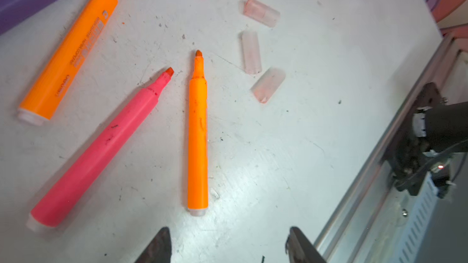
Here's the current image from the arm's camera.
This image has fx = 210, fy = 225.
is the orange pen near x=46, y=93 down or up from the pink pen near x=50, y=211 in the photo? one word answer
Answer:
up
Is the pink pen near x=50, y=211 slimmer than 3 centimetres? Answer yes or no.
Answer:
Yes
